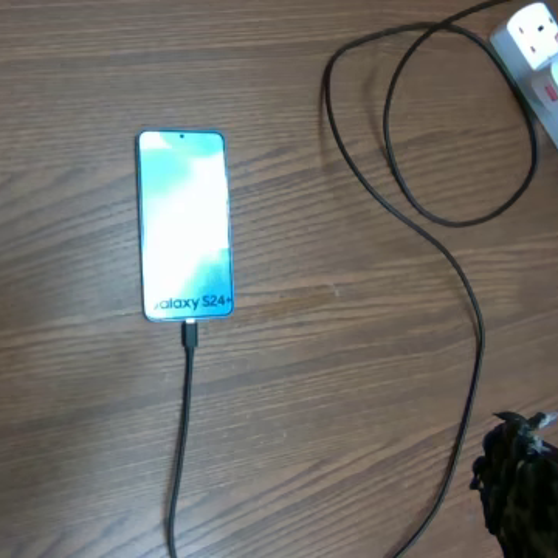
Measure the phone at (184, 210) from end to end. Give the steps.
Physical size ≈ 15.7 cm
Endpoints: (181, 130), (189, 318)
Apparent size = √((189 - 181)² + (318 - 130)²) = 188 px
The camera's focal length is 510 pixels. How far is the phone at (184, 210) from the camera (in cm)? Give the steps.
Depth = focal length × physical size / apparent size = 510 × 15.7 / 188 = 42.6 cm
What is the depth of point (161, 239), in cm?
41.5
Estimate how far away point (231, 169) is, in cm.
44.1
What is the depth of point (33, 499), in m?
0.388
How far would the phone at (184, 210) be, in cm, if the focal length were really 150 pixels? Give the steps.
Depth = focal length × physical size / apparent size = 150 × 15.7 / 188 = 12.5 cm
